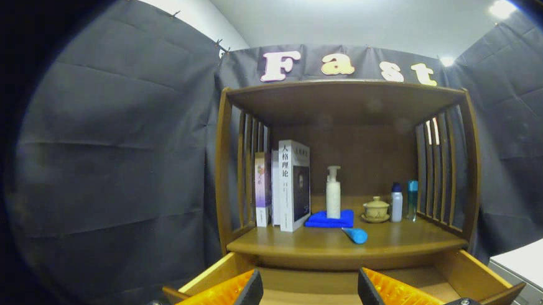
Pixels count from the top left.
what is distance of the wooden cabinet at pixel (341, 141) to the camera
68.2 centimeters.

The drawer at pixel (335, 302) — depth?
27.0 centimeters.

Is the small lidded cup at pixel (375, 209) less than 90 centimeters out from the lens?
Yes.

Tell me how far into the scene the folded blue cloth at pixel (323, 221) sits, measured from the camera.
51.8 centimeters.

